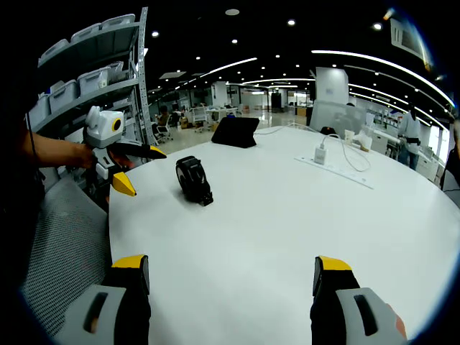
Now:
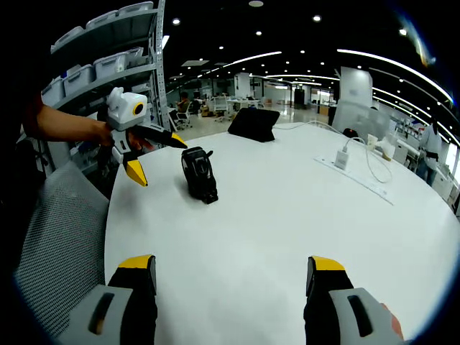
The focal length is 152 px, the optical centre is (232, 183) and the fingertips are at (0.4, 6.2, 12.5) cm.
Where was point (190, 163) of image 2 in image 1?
[186, 171]
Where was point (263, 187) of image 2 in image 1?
[252, 187]
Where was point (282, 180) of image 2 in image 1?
[268, 180]
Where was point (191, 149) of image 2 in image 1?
[185, 159]
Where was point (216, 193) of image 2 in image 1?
[211, 195]
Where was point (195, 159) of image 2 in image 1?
[190, 166]
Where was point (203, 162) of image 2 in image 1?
[198, 169]
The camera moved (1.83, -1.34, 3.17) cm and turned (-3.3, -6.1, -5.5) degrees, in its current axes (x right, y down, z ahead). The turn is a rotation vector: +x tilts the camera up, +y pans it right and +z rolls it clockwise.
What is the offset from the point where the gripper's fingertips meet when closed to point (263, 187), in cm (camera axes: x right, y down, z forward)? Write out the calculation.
Match in image 1: (252, 187)
Lens distortion: small
Corrected for the turn = (252, 187) rotated by (3.3, 6.1, 5.5) degrees = (269, 181)
Shift in x = 269 - 263 = 6 px, too small to triangulate
Depth by eye: about 31.3 cm
Right of the camera = (x - centre x) * depth / focal length = (263 - 232) * 31.3 / 152 = 6.4 cm
Down from the camera = (y - centre y) * depth / focal length = (187 - 183) * 31.3 / 152 = 0.8 cm
From the fingertips = (right, down, depth) - fingertips = (6.4, 0.8, 31.3) - (0.4, 6.2, 12.5) = (6.0, -5.4, 18.8) cm
Between the fingers? no
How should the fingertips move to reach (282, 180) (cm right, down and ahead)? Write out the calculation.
Match in image 1: (268, 180)
Lens distortion: small
Corrected for the turn = (268, 180) rotated by (3.3, 6.1, 5.5) degrees = (286, 175)
Shift in y = 175 - 180 = -5 px, too small to triangulate
Depth by eye: about 33.2 cm
Right of the camera: about 11.5 cm
Down from the camera: about -0.6 cm
From the fingertips = (right, down, depth) - fingertips = (11.5, -0.6, 33.2) - (0.4, 6.2, 12.5) = (11.1, -6.8, 20.7) cm
Between the fingers? no
